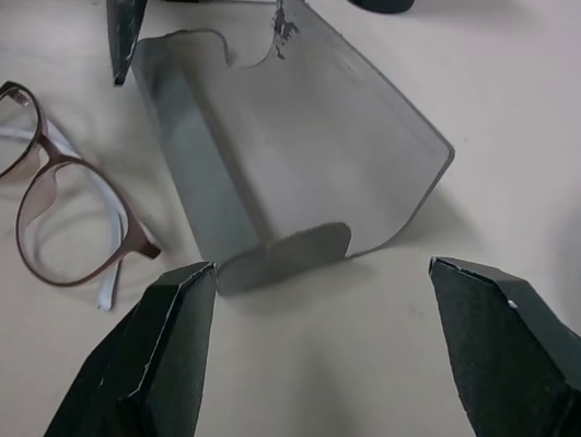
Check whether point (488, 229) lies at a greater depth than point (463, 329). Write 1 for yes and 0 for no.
1
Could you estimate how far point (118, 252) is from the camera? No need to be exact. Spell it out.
six inches
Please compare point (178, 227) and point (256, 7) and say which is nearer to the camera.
point (178, 227)
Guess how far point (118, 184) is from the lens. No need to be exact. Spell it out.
eight inches
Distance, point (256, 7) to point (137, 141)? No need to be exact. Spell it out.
seven inches
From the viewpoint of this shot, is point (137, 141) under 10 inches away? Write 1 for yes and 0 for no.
1
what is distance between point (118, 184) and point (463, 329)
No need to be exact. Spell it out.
six inches
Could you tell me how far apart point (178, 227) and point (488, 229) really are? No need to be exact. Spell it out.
five inches
